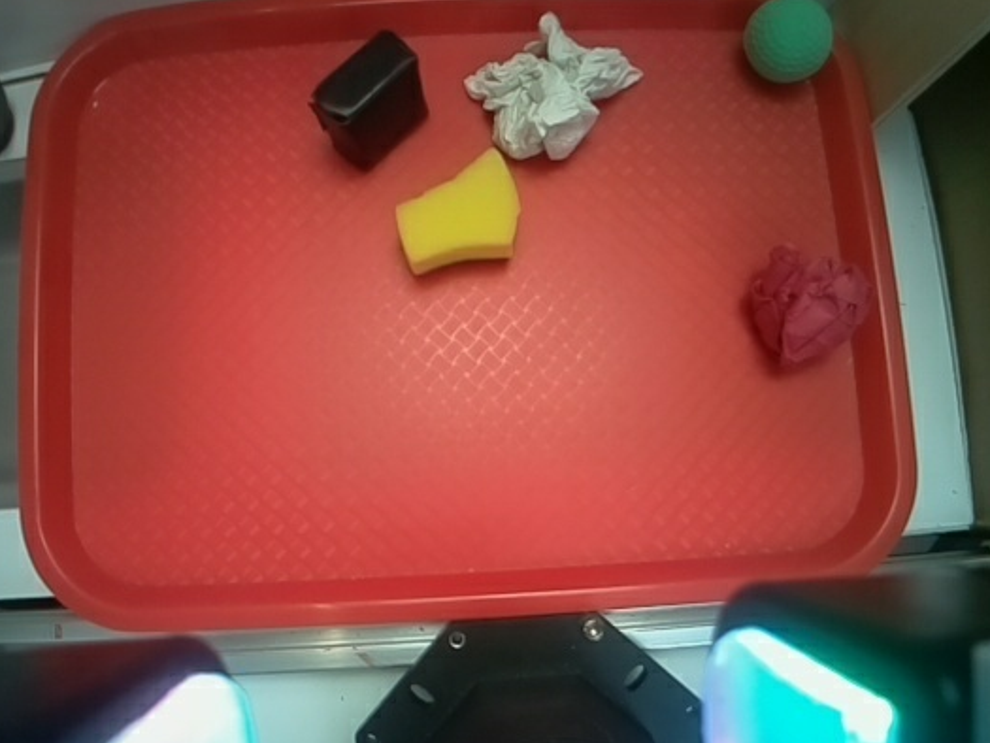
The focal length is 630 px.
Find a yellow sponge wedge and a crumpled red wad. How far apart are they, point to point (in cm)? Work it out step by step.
Yellow sponge wedge: pixel (461, 217), depth ≈ 26.4 cm
Crumpled red wad: pixel (808, 306), depth ≈ 25.6 cm
Gap in the image plane ≈ 15.1 cm
Depth gap = 26.4 - 25.6 = 0.8 cm
Straight-line distance = sqrt(gap in the image plane^2 + depth gap^2) = sqrt(15.1^2 + 0.8^2) = 15.1 cm
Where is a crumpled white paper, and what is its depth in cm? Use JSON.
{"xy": [545, 87], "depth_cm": 26.2}
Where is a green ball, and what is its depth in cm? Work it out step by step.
Pixel: (789, 38)
Edge pixels: (743, 39), (834, 39)
Apparent span = 834 - 743 = 91 px
True span ≈ 4.3 cm
Depth = focal length * true span / apparent span = 630 * 4.3 / 91 = 29.8 cm
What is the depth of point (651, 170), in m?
0.30
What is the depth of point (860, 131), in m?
0.29
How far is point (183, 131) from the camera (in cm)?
29.7
